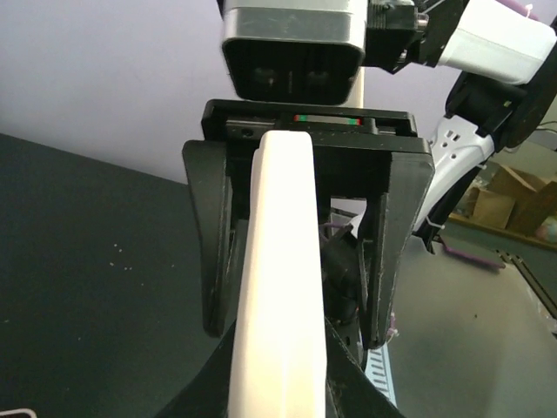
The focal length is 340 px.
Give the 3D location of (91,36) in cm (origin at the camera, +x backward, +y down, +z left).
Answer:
(-63.7, -33.1, 35.4)

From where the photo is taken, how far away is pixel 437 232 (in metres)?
0.780

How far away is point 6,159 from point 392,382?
0.750 m

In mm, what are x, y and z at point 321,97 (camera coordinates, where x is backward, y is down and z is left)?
(-133, -44, -16)

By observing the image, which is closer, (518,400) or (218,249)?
(218,249)

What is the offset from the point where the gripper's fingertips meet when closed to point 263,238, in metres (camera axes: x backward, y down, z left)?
(0.023, -0.027, 0.004)

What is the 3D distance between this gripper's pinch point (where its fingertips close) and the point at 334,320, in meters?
0.426

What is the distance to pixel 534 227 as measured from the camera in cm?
273.7

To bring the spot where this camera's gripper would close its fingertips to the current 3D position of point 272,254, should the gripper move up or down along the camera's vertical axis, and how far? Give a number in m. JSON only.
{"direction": "up", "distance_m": 0.024}

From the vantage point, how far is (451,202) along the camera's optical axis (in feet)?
2.376

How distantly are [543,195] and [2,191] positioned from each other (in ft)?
10.528

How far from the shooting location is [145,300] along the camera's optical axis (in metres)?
0.465

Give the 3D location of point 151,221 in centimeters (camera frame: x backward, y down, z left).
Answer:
(-59.6, 1.8, 22.3)

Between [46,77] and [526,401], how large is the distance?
3.351 ft

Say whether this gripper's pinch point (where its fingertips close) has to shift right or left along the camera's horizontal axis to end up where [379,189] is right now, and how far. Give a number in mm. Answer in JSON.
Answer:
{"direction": "right", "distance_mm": 44}

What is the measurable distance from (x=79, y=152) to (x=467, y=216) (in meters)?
2.812

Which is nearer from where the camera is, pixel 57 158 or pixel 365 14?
pixel 365 14

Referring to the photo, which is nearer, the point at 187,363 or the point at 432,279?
the point at 187,363

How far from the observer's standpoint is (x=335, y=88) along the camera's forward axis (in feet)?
0.407

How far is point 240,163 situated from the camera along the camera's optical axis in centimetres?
17.3

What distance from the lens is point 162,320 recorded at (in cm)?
44.8

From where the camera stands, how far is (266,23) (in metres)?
0.096

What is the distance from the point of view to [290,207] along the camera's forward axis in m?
0.079

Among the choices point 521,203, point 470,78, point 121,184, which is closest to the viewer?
point 470,78

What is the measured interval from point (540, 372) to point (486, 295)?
6.37 inches

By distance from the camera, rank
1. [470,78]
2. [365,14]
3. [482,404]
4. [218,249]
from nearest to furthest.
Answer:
[365,14] → [218,249] → [470,78] → [482,404]

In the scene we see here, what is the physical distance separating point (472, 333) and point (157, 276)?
1.759 feet
